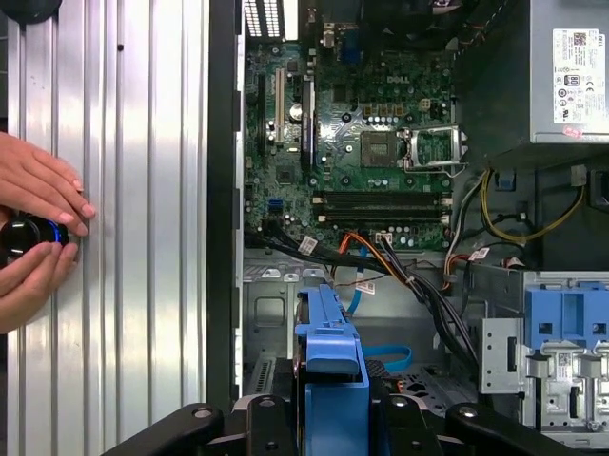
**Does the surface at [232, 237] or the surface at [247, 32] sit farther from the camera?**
the surface at [247, 32]

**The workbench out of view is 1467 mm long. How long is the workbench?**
1467 mm

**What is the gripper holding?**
The gripper appears to be holding a blue plastic part.

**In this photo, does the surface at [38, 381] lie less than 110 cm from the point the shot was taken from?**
yes

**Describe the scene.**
An open Dell desktop computer shows its green motherboard, cables, power supply and metal drive bays. A black gripper with a blue part reaches in from the bottom. On the left, a person's hands hold a round black object over a ridged silver metal surface.

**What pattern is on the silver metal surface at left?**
Ridged

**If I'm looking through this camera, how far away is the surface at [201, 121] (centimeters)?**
approx. 46.5 cm

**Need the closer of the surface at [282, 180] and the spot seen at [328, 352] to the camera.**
the spot seen at [328, 352]

